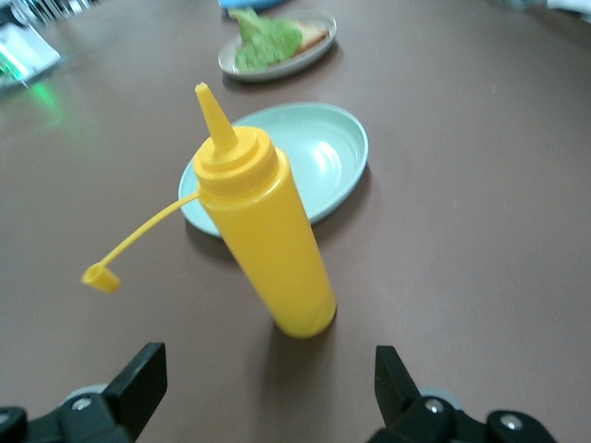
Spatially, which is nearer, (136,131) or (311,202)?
(311,202)

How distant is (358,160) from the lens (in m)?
0.339

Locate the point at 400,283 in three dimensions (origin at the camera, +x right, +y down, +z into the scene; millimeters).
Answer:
(75, 44, 261)

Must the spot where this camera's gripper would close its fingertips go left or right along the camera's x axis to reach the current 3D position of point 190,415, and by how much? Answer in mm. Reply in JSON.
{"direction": "left", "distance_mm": 61}

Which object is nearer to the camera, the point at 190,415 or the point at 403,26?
the point at 190,415

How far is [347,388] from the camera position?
0.222m

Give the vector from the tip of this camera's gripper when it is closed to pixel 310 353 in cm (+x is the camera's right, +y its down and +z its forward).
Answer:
(1.9, 3.0, 7.9)

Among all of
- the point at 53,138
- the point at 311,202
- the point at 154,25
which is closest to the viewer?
the point at 311,202

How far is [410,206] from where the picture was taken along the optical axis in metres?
0.307

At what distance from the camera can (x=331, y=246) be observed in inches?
11.79

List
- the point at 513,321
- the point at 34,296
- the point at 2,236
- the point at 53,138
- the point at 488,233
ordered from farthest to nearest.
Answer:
the point at 53,138 > the point at 2,236 > the point at 34,296 > the point at 488,233 > the point at 513,321

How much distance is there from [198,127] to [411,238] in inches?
13.82

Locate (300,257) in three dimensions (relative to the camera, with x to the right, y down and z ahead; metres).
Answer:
(0.001, 0.018, 0.195)

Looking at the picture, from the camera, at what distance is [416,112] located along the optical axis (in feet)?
1.290

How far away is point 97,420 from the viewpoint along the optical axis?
97 mm

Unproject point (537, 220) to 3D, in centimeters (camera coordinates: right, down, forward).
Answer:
(18.0, -0.2, 26.5)

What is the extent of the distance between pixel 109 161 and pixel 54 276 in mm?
198

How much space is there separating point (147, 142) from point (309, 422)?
1.455 ft

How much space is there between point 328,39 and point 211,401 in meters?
0.503

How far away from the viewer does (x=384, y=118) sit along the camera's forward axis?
15.79 inches

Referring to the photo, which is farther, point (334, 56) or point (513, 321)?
point (334, 56)

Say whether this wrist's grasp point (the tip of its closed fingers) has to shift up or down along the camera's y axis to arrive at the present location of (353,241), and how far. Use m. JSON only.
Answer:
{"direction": "up", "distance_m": 0.045}

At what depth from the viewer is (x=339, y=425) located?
0.687 feet

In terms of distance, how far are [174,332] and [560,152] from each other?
355 mm

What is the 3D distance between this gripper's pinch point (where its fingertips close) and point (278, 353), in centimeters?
9.1

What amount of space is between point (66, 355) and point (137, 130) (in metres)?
0.362

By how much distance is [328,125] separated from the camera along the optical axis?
1.305ft
